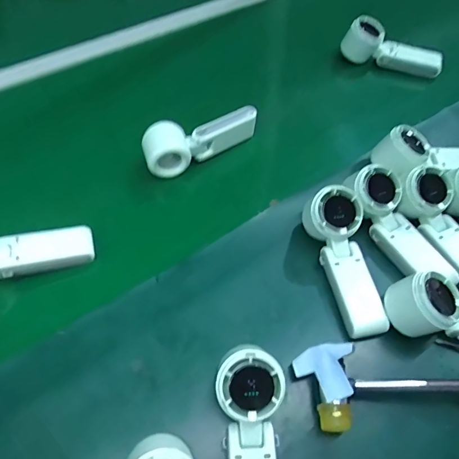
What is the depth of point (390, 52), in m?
0.659
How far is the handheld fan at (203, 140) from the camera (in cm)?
55.0
